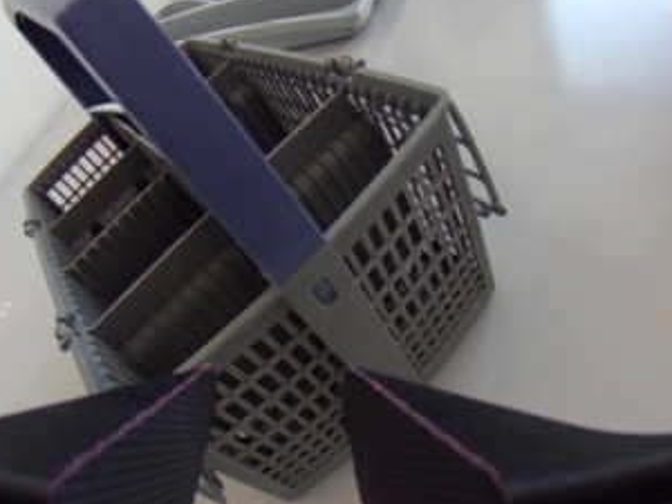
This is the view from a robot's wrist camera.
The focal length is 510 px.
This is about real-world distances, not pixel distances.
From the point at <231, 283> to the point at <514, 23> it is 0.323 m.
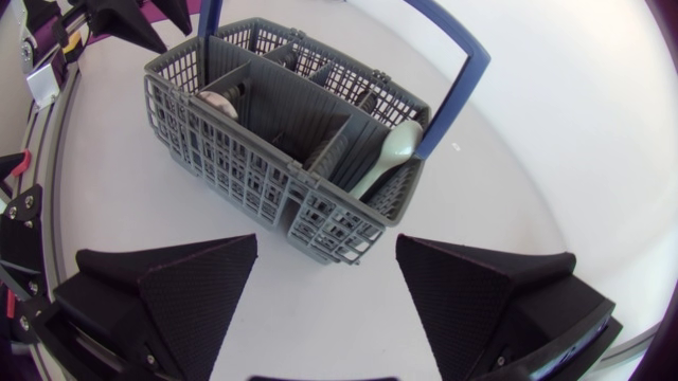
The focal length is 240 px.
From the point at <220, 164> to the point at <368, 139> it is 0.127 m.
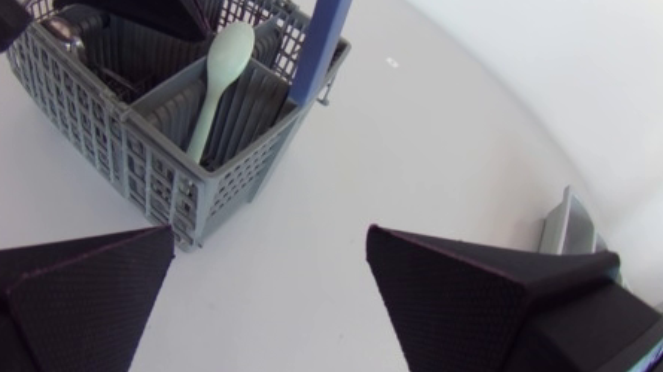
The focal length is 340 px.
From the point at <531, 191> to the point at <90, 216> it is 0.552 m.
